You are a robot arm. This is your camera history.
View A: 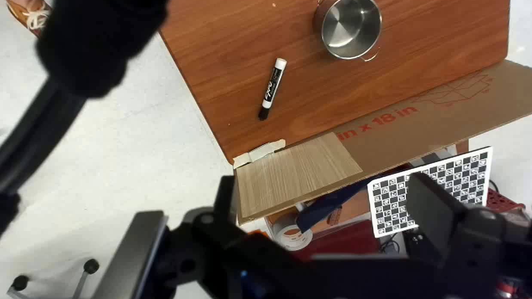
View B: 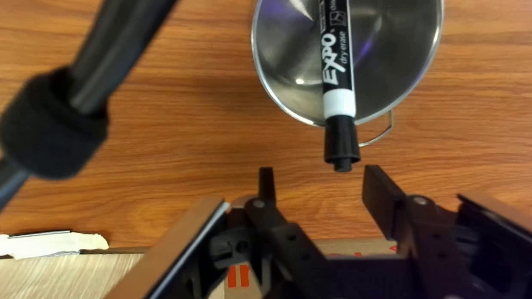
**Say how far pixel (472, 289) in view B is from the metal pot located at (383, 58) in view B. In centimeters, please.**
14.0 cm

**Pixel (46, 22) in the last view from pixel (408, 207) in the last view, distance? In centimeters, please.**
23.5 cm

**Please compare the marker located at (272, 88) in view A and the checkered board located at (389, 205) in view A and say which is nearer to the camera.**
The marker

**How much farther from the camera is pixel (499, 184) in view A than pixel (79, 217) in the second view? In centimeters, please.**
157.5 cm

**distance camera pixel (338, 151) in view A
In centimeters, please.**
56.4 cm

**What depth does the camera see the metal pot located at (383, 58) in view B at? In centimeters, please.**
18.2 cm

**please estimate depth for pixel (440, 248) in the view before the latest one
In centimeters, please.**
13.3 cm

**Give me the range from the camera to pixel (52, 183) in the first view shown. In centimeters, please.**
152.3 cm

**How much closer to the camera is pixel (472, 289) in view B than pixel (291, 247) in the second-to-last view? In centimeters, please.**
71.0 cm

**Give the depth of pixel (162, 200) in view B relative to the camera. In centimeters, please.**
27.3 cm

